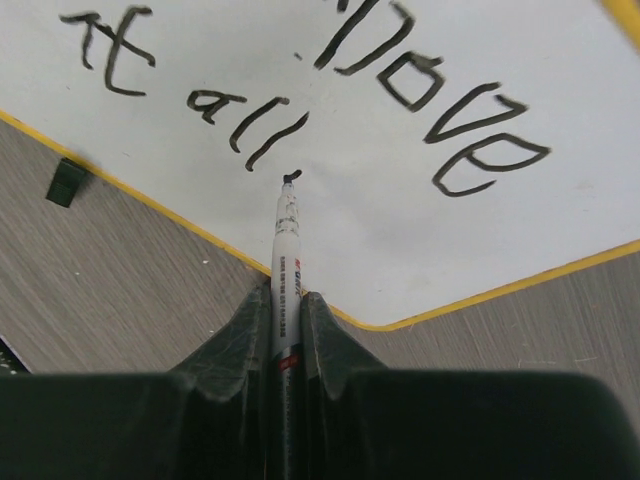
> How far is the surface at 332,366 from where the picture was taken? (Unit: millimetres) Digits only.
82
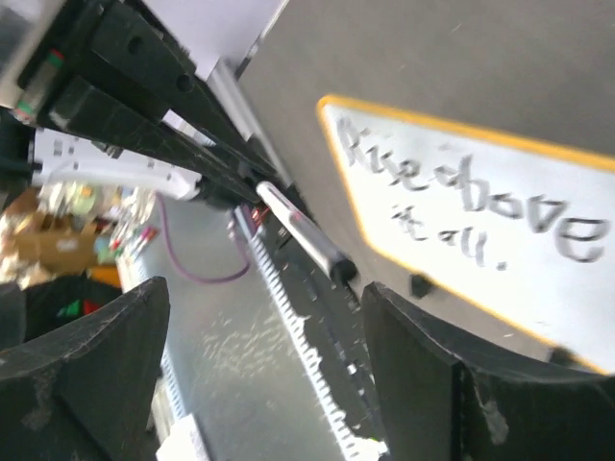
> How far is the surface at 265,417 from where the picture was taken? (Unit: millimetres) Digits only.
636
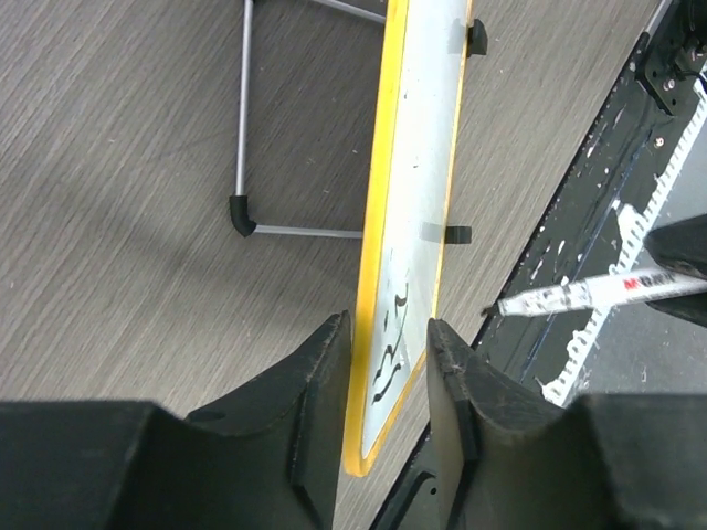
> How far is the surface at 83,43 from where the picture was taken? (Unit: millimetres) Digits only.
265
